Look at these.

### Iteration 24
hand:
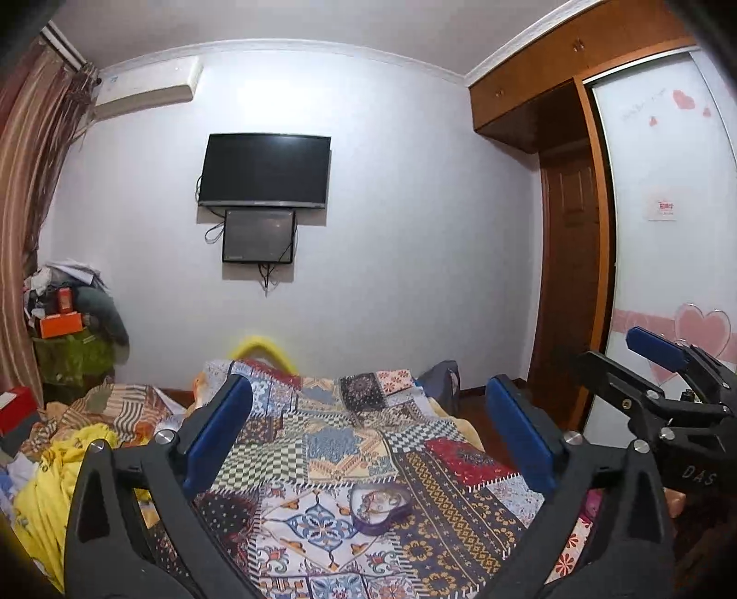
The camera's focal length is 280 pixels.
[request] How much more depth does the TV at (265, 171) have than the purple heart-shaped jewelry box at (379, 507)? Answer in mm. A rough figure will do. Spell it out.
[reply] One thousand twenty-nine millimetres.
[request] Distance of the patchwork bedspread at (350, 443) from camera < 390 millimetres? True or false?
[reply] False.
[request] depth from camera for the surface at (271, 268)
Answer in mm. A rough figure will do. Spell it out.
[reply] One thousand five hundred thirty-two millimetres.
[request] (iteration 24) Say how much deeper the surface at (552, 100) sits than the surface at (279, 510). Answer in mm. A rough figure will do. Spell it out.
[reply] Seven hundred ninety-two millimetres.

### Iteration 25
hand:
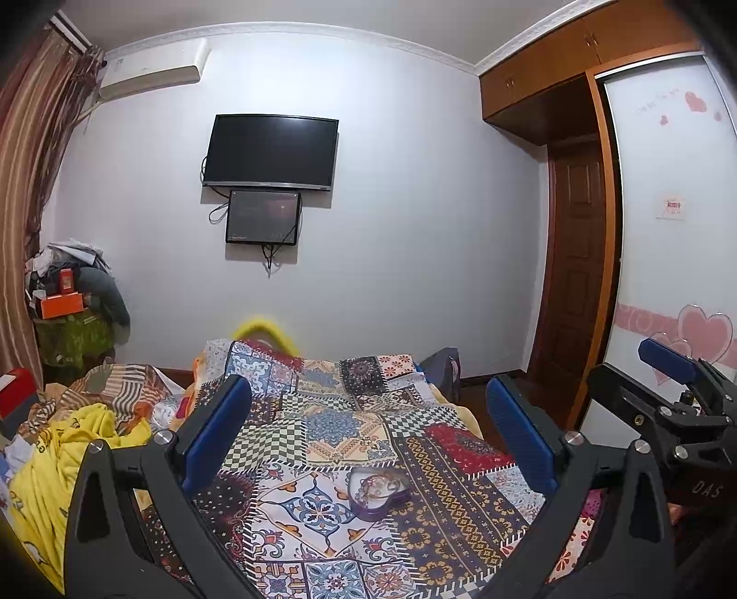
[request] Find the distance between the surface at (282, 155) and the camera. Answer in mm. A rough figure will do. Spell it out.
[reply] One thousand three hundred sixty-five millimetres.
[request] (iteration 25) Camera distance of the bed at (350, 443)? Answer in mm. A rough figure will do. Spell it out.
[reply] Five hundred two millimetres.
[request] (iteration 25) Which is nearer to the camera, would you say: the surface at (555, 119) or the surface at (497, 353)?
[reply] The surface at (555, 119).
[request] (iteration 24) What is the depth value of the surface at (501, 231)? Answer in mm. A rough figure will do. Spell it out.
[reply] One thousand nine hundred forty-two millimetres.
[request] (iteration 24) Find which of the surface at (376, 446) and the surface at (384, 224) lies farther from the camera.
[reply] The surface at (384, 224).
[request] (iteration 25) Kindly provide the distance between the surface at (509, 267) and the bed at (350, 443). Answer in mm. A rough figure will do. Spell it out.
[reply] One thousand nine hundred six millimetres.
